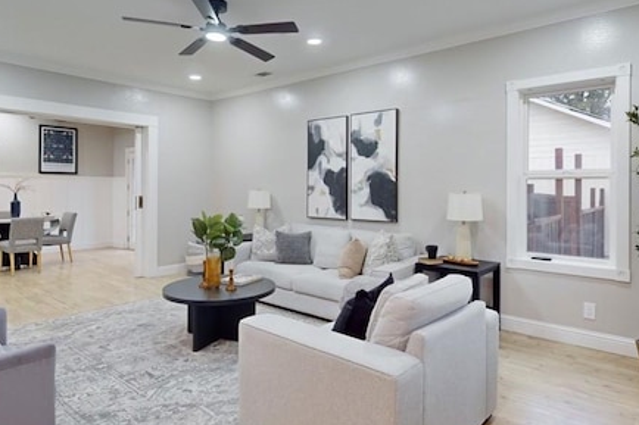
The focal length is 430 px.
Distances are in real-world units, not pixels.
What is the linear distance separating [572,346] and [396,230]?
72.8 inches

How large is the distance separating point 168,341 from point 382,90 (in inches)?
133

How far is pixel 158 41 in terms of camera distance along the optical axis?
4.12 meters

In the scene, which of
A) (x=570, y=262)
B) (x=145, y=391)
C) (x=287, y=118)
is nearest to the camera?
(x=145, y=391)

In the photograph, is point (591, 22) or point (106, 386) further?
point (591, 22)

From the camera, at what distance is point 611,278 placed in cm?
357

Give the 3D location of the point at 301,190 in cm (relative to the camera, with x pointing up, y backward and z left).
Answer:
(30, -562, 26)

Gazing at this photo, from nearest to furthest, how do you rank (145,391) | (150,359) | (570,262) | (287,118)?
1. (145,391)
2. (150,359)
3. (570,262)
4. (287,118)

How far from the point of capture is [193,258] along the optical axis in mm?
6053

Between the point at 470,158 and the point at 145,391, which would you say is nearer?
the point at 145,391

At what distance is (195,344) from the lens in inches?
133

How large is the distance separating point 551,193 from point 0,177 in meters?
8.63

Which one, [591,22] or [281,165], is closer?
[591,22]

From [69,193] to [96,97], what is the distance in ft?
12.8

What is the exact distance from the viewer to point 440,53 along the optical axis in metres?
4.34

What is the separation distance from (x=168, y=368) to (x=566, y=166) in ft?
12.0

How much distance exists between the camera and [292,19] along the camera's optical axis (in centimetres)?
368

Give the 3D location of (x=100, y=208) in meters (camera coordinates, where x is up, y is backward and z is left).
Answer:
(0.10, -8.83, 4.70)

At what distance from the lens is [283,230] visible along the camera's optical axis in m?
5.17

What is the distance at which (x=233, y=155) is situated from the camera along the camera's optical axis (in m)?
6.42

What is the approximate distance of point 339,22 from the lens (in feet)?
12.4

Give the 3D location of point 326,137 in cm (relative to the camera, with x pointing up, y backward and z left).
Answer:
(94, -525, -7)

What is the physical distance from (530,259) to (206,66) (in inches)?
160
